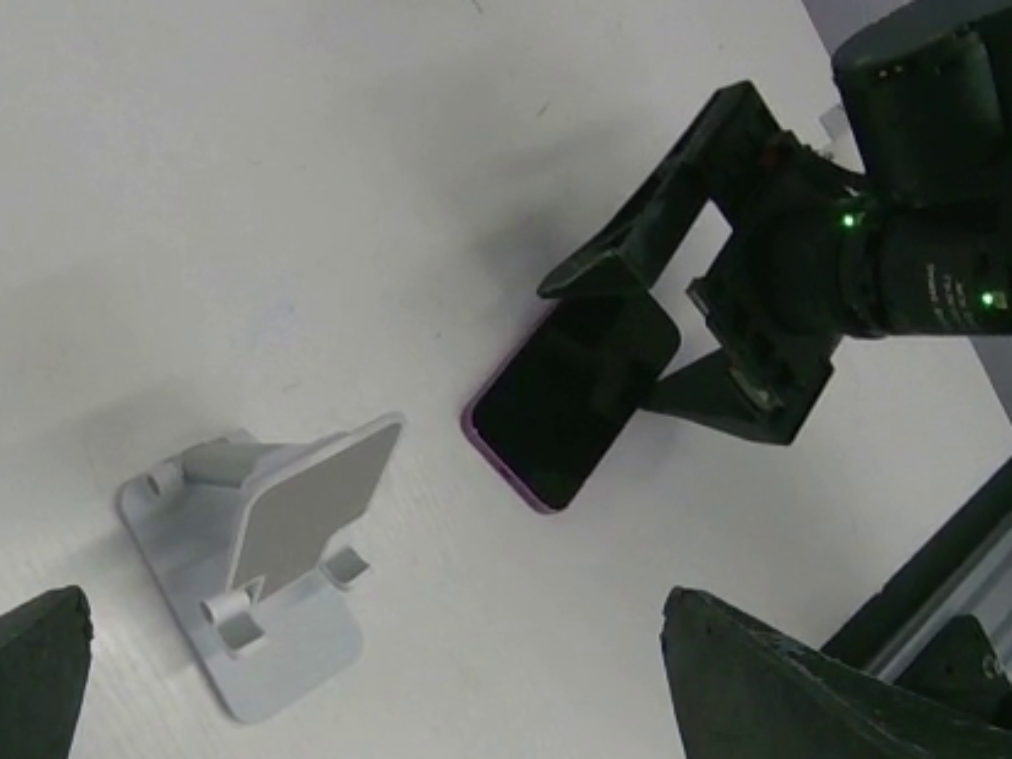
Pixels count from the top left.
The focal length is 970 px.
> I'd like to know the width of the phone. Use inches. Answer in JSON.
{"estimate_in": 2.7}
